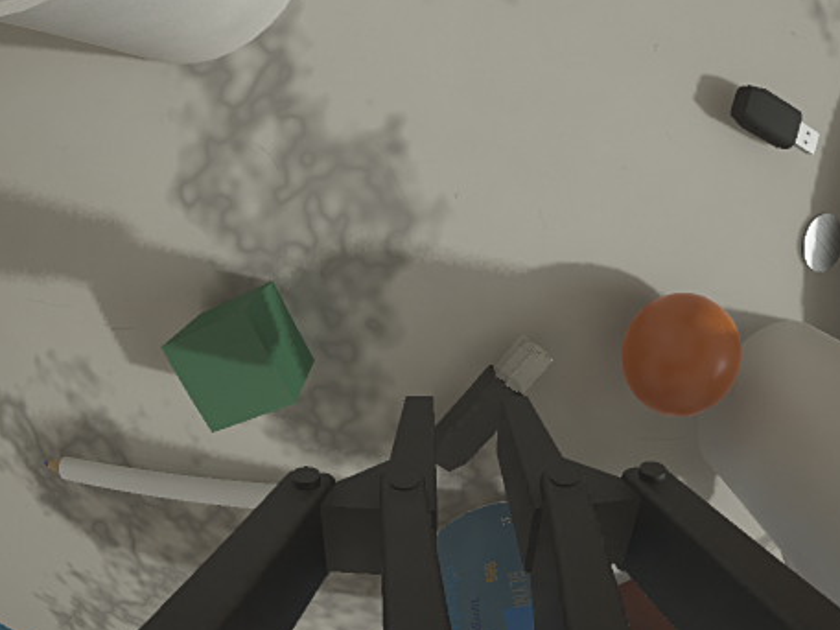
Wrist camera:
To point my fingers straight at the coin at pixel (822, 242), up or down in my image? Shift up.
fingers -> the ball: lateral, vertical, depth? 63 mm right, 4 mm up and 25 mm forward.
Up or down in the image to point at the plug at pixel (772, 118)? In the picture, up.
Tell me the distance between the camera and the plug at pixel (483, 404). That's 158 mm.
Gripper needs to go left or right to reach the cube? Hmm, left.
